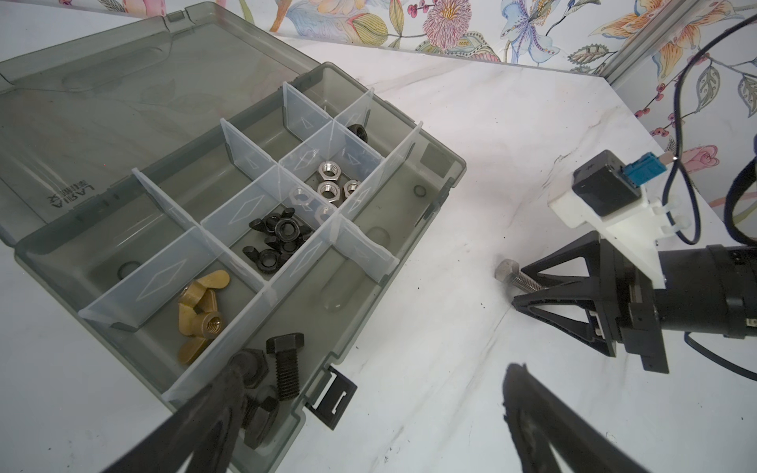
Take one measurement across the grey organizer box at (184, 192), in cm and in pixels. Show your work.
Real span ≈ 33.3 cm
Edge pixels: (94, 334), (280, 41)
Span in the image = √((280 − 94)² + (334 − 41)²) = 347 px
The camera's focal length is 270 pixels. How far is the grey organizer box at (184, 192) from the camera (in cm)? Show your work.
Depth = focal length × real span ÷ span in the image = 270 × 33.3 ÷ 347 = 25.9 cm
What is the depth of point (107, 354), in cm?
18.5
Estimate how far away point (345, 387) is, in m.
0.175
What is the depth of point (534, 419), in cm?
7.8
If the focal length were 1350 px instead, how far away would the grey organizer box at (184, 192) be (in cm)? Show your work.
Depth = focal length × real span ÷ span in the image = 1350 × 33.3 ÷ 347 = 129.6 cm
